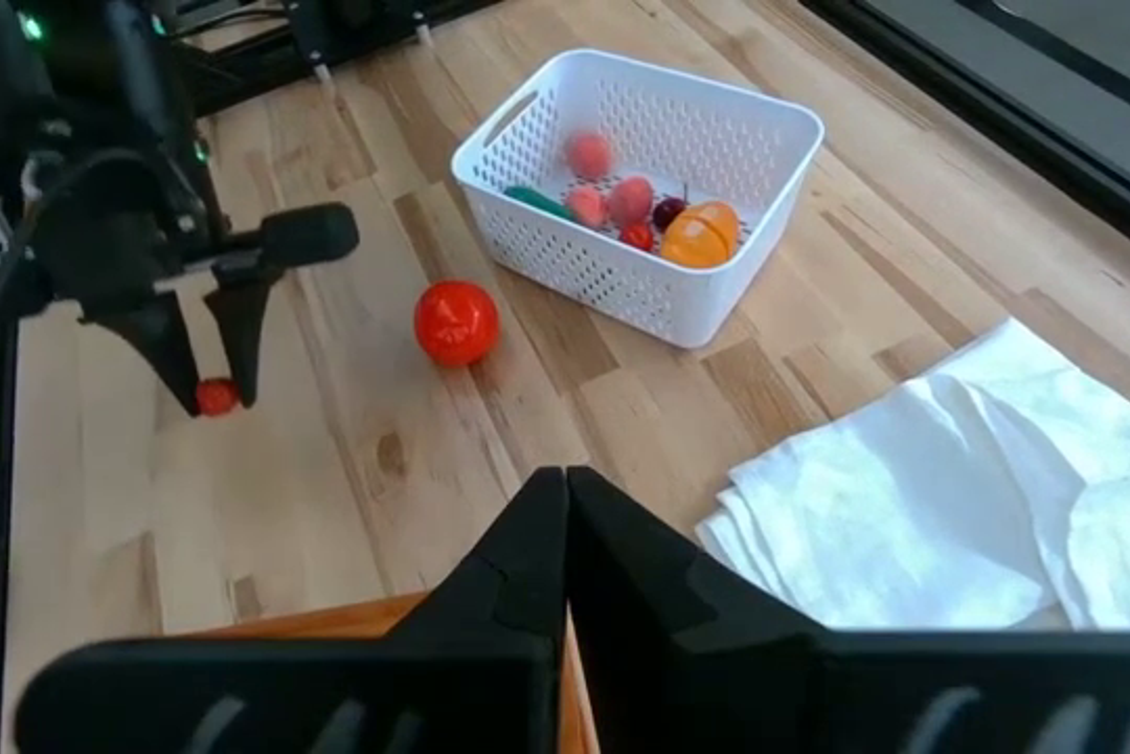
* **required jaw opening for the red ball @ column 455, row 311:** 2.0 inches.
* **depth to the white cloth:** 13.2 inches.
